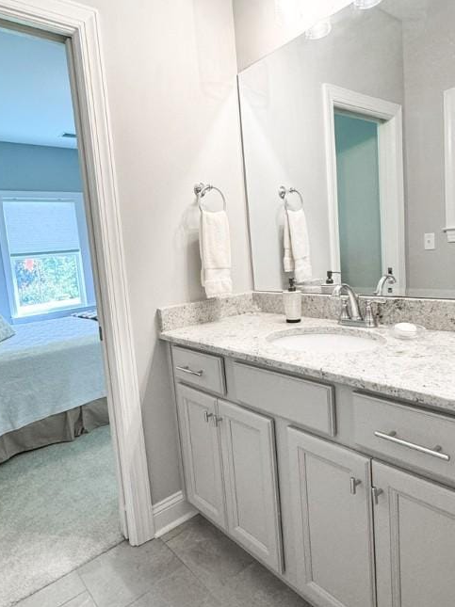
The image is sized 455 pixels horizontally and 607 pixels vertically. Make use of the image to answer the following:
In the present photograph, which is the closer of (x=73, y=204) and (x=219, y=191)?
(x=219, y=191)

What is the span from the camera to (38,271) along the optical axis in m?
4.54

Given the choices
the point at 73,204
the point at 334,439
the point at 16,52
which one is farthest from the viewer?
the point at 73,204

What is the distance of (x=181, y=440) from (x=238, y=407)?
517mm

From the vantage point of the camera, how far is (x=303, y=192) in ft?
5.84

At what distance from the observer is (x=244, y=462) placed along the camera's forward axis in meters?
1.39

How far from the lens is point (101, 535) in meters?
1.73

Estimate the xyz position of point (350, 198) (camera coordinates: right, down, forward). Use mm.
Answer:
(505, -434, 1612)

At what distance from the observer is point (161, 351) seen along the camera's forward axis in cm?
173

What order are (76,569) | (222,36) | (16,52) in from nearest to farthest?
(76,569), (222,36), (16,52)

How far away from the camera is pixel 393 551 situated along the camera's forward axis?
37.9 inches

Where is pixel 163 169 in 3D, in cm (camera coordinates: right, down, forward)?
(-28, -58, 167)

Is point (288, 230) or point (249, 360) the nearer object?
point (249, 360)

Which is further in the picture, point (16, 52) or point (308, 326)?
point (16, 52)

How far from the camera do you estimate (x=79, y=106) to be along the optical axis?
145 centimetres

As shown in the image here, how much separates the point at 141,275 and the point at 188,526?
116 centimetres

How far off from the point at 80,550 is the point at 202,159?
1.80 meters

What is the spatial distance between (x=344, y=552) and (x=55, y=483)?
1699 millimetres

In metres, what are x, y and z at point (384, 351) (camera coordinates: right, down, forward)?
(0.46, 0.14, 1.16)

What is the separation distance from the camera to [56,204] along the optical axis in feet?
15.3

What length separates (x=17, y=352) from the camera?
8.33 ft

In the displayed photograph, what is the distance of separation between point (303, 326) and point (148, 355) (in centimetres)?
67

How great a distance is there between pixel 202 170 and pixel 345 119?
0.65 m
